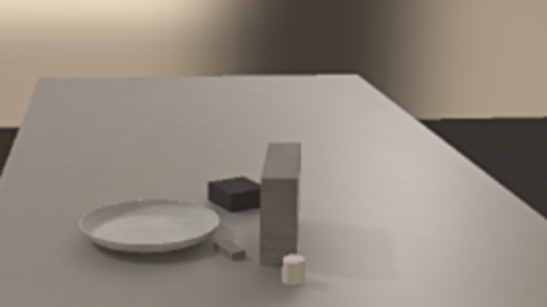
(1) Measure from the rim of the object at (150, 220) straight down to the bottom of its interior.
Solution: approximately 17 mm
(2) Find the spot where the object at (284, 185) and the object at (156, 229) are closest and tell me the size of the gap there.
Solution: approximately 59 mm
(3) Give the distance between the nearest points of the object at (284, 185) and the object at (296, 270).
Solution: approximately 36 mm
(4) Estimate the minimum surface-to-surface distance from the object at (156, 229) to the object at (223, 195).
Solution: approximately 53 mm
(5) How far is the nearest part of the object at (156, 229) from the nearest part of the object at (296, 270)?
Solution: approximately 134 mm
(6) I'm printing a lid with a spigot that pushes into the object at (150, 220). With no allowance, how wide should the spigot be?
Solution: approximately 178 mm
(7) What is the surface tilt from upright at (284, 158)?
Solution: approximately 90°
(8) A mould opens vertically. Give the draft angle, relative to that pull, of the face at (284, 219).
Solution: approximately 0°
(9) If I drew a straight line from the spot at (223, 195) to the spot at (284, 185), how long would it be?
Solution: approximately 247 mm
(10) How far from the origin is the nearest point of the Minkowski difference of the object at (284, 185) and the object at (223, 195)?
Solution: approximately 48 mm
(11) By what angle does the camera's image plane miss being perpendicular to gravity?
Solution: approximately 75°
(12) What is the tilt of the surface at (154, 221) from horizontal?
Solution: approximately 2°
